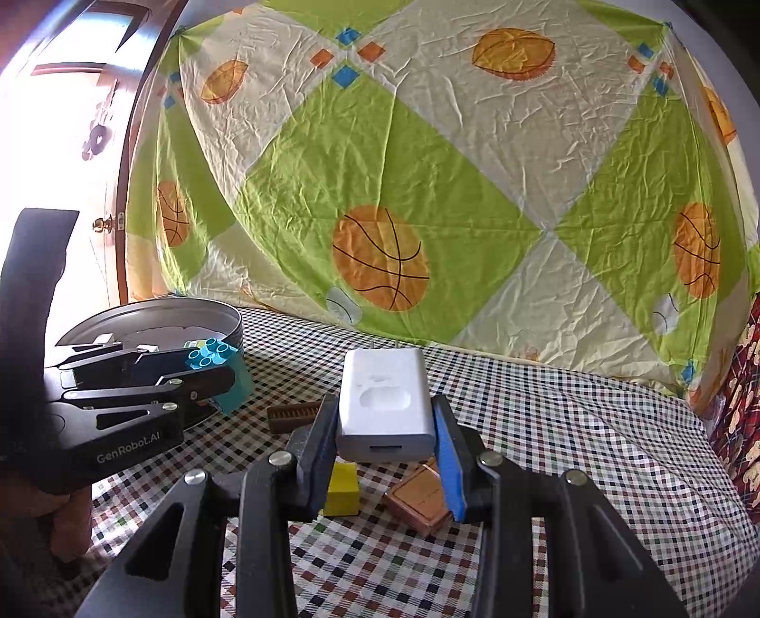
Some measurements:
Operator: If the gripper traveled in a straight line from the camera to each object, which trip would be shorter, the white charger block located at (386, 412) or the brown comb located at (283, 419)?
A) the white charger block
B) the brown comb
Robot: A
Operator: Would a depth camera at this viewpoint give the brown comb a lesser depth reading than the white charger block located at (386, 412)?
A) no
B) yes
Robot: A
